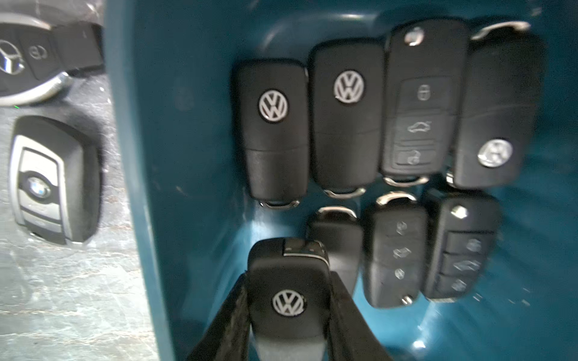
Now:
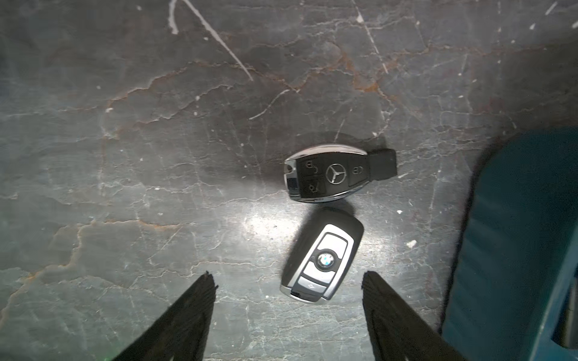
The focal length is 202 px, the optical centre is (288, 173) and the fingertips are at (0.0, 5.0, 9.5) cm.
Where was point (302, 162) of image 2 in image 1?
out of view
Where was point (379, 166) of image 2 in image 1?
[75, 49]
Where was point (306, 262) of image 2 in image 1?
[15, 190]
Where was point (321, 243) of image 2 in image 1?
[23, 163]
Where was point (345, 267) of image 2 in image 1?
[70, 198]
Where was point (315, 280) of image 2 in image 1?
[40, 216]
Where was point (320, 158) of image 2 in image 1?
out of view
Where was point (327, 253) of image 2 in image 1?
[34, 177]
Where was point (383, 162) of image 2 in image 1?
[77, 41]
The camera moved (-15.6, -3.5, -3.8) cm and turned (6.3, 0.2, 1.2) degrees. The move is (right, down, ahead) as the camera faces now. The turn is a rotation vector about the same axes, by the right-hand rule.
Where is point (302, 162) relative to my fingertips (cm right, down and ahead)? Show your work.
In image 1: out of view, so can't triangulate
Depth by eye ≈ 13.2 cm
Right of the camera = (x - centre x) × depth / focal length = (302 - 288) × 13.2 / 202 = 0.9 cm
Down from the camera = (y - centre y) × depth / focal length = (162 - 173) × 13.2 / 202 = -0.7 cm
Offset = (right, down, depth) - fingertips = (0.9, -0.7, 13.2) - (0.0, 5.0, 9.5) = (0.9, -5.7, 3.7) cm
Between the fingers? no
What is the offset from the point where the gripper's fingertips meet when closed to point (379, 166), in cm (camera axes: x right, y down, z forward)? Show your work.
In image 1: (75, 49)
Lens distortion: small
Without the rotation = (75, 49) rotated by (-6.3, -0.2, -1.2) degrees = (83, 82)
Shift in x = 83 - 379 = -296 px
Pixels from centre = 83 - 288 = -205 px
Depth = (focal length × move right - pixels from centre × move ahead) / shift = (202 × (-15.6) - (-205) × (-3.8)) / (-296) = (-3151.2 - 779) / (-296) = -3930.2 / (-296) = 13.3 cm
Right of the camera = (x - centre x) × depth / focal length = (379 - 288) × 13.3 / 202 = 6.0 cm
Down from the camera = (y - centre y) × depth / focal length = (166 - 173) × 13.3 / 202 = -0.5 cm
Offset = (right, down, depth) - fingertips = (6.0, -0.5, 13.3) - (0.0, 5.0, 9.5) = (6.0, -5.5, 3.8) cm
Between the fingers? no
